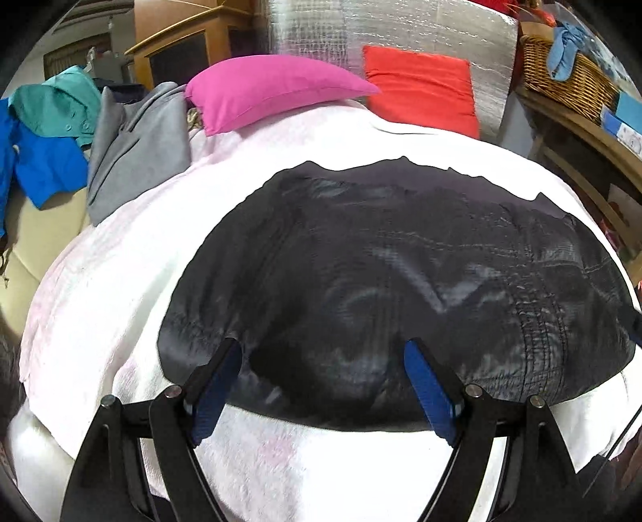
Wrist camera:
> i need the depth for the red pillow at pixel column 421, row 88
I need it in millimetres. No need to be exact. Just the number.
589
> What's the depth of the surface at column 263, row 66 in this frame, in millimetres? No need to be exact. Just the number.
360
> From the surface at column 346, row 299, how far is the white bedcover at pixel column 112, row 289, in millimetres? No need to be exact. Just the number.
282
> How far is the large black shiny jacket at pixel column 401, row 281 from where the picture was taken, in millimetres? No need to be exact. Just the number.
152
> Using depth, how far is the surface at column 240, row 241 from the large black shiny jacket at pixel column 401, row 281, in millimetres? No need to be exact. Just the number.
118
> Does the pink pillow at pixel column 273, row 92 sit beyond the 270 millimeters mark from the camera? Write 1 for yes and 0 for no.
1
> Give the 3D distance separating the surface at column 376, row 457 and the pink pillow at pixel column 273, row 92. I need it in millimetres. No need to be exact. Just the number.
516
> depth of the surface at column 352, row 88 relative to the white bedcover at pixel column 112, row 289, how much more
I need it in millimetres. No need to be exact. Just the number.
188
